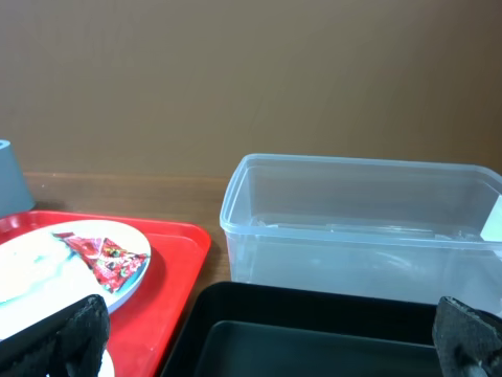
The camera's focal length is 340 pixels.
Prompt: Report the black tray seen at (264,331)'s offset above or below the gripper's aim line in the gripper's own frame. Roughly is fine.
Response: Down by 18 cm

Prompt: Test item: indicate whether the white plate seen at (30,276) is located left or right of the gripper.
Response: Left

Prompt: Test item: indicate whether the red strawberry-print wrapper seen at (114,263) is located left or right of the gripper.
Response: Left

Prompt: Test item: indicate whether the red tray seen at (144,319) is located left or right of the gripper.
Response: Left

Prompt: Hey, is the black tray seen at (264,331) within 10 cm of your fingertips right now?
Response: No

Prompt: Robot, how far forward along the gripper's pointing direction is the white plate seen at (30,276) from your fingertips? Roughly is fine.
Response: Around 22 cm

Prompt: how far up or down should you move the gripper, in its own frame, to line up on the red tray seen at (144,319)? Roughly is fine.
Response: Down by 18 cm

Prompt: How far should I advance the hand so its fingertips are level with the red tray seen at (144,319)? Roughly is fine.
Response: Around 17 cm

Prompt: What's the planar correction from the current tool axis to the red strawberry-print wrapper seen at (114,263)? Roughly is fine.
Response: Left by 17 cm; down by 16 cm

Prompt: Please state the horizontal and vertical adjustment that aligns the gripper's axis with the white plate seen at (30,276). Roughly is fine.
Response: Left by 26 cm; down by 17 cm

